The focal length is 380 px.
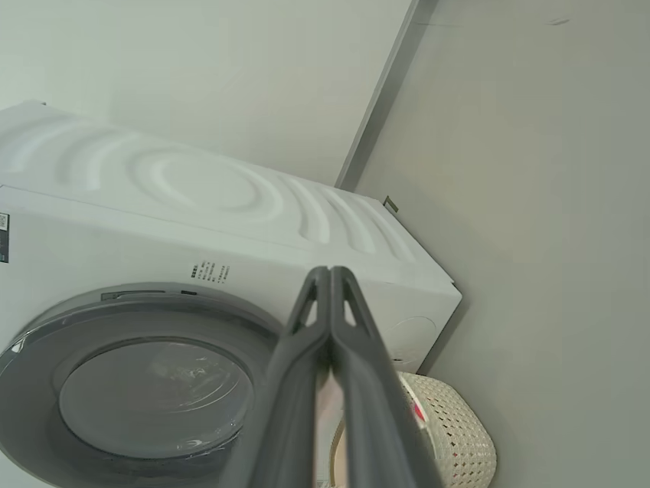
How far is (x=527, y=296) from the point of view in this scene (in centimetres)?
56.0

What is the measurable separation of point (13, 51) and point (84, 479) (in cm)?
87.3

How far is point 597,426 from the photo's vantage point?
41.5 cm

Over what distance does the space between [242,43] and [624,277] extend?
34.91 inches

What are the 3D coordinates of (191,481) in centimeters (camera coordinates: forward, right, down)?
(62.8, -23.9, 42.4)

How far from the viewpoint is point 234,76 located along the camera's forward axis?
0.940 meters

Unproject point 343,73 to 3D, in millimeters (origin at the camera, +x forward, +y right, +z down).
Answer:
(1001, 45, -435)

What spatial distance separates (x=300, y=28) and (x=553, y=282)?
79.4cm

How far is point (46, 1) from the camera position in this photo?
77.1cm

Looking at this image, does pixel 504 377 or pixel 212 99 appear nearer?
pixel 504 377

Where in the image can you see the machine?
(172, 198)

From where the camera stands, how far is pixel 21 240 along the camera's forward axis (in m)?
0.425

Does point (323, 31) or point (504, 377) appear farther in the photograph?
point (323, 31)

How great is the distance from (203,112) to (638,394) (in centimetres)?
98.6

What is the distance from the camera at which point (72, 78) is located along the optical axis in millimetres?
850

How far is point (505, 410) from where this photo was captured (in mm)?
532

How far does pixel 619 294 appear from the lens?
444mm

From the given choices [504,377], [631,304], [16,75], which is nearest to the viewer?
[631,304]
